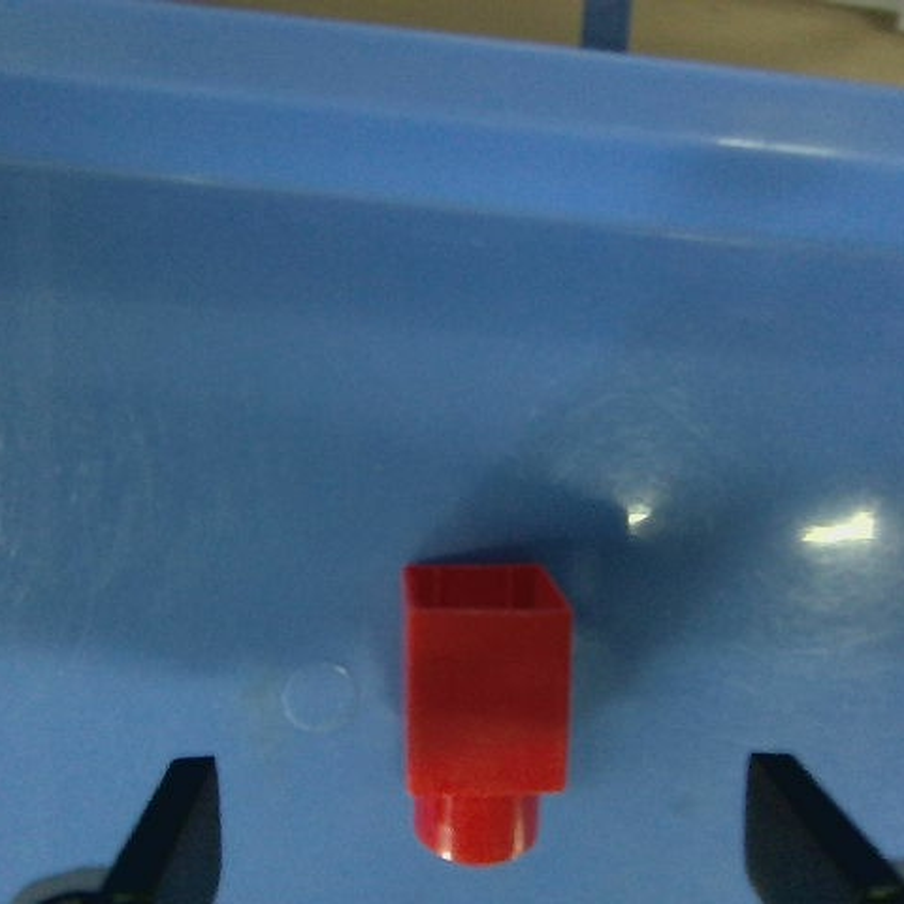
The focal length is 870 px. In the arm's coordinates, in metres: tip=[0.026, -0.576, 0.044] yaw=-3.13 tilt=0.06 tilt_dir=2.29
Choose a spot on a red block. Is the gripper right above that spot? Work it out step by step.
Red block: at (488, 699)
Going straight down, the gripper lands at: (484, 757)
Error right in the image ≈ 0.001 m
Error up in the image ≈ 0.011 m
Image right, in the arm's axes = (cos(yaw), sin(yaw)) = (cos(-3.13), sin(-3.13)) = (-1.000, -0.012)
Image up, in the arm's axes = (-sin(yaw), cos(yaw)) = (0.012, -1.000)
Move = error right * image right + error up * image up = 0.001 * (-1.000, -0.012) + 0.011 * (0.012, -1.000) = (-0.001, -0.011) m
New position = tip + move = (0.026, -0.576) + (-0.001, -0.011) = (0.025, -0.587) m
Distance to move = sqrt((-0.001)^2 + (-0.011)^2) = 0.011 m
Lined up (within 0.02 m)? 0.011 < 0.02, so yes
